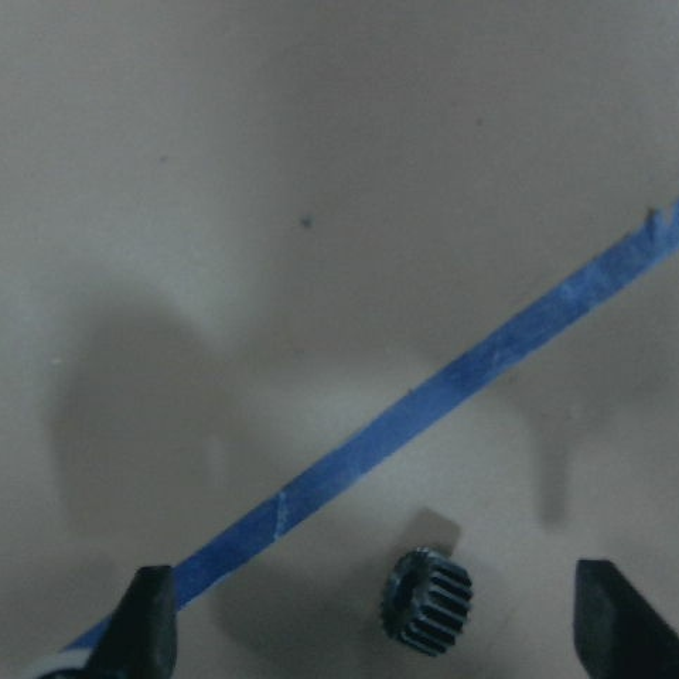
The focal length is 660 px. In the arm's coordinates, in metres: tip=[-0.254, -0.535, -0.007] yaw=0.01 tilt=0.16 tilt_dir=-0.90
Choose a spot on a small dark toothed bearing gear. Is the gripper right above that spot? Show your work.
Small dark toothed bearing gear: pixel (426, 597)
Where the gripper would land: (368, 571)
Error right in the picture ≈ 0.012 m
Error up in the picture ≈ 0.001 m
Picture right, in the arm's axes = (cos(yaw), sin(yaw)) = (cos(0.01), sin(0.01)) = (1.000, 0.010)
Picture up, in the arm's axes = (-sin(yaw), cos(yaw)) = (-0.010, 1.000)
Move = error right × picture right + error up × picture up = 0.012 × (1.000, 0.010) + 0.001 × (-0.010, 1.000) = (0.012, 0.001) m
Goal = tip + move = (-0.254, -0.535) + (0.012, 0.001) = (-0.242, -0.534) m
Length of the move = √(0.012² + 0.001²) = 0.012 m
Lined up (within 0.02 m)? 0.012 < 0.02, so yes
